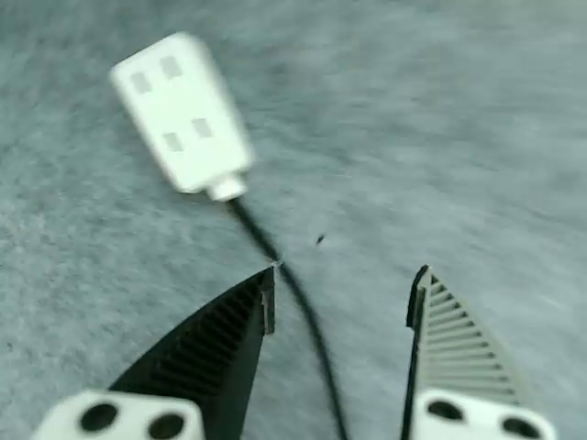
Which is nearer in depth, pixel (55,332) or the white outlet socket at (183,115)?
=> white outlet socket at (183,115)
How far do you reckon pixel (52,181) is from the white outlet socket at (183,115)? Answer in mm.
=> 55
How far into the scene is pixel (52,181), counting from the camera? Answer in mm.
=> 143
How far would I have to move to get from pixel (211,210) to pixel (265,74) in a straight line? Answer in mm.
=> 48
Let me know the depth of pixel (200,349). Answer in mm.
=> 96
